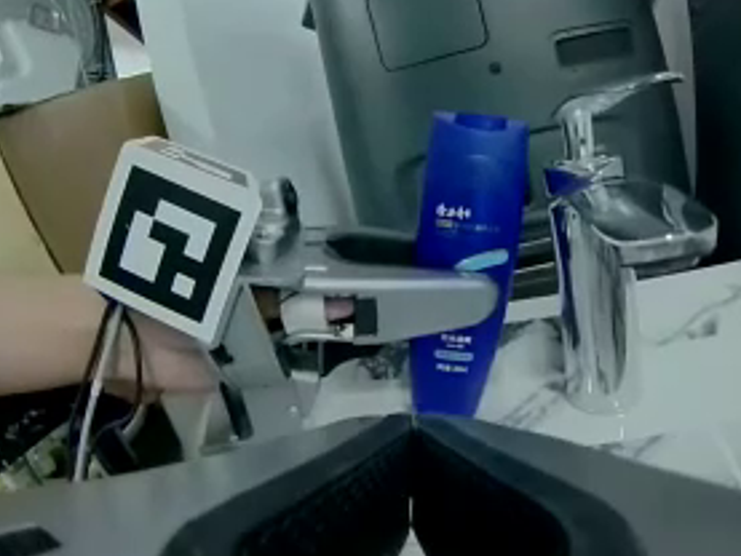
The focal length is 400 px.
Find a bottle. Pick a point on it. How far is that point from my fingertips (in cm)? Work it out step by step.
Where the fingertips would meet: at (389, 411), depth ~ 10.7 cm
Bottle: at (472, 249), depth ~ 19.0 cm
Forward = object depth - fingertip depth = 19.0 - 10.7 = 8.3 cm
Right of the fingertips ~ 3.4 cm
Down from the fingertips ~ -3.9 cm
Total distance = sqrt(forward**2 + right**2 + down**2) = sqrt(8.3**2 + 3.4**2 + (-3.9)**2) = 9.8 cm
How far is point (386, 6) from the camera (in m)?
0.54
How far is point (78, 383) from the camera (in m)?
0.17
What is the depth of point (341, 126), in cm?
65.4
